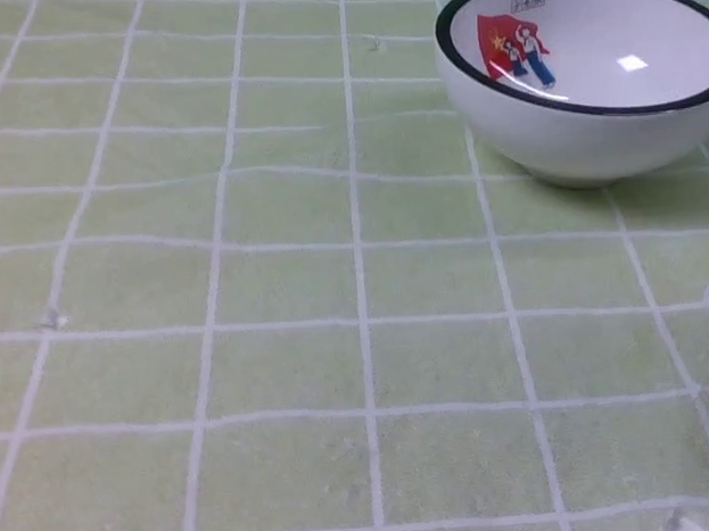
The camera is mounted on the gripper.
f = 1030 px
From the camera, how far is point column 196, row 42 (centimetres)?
47
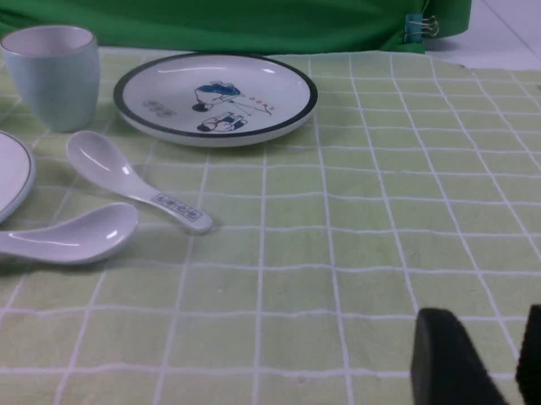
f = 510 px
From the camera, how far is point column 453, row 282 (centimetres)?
32
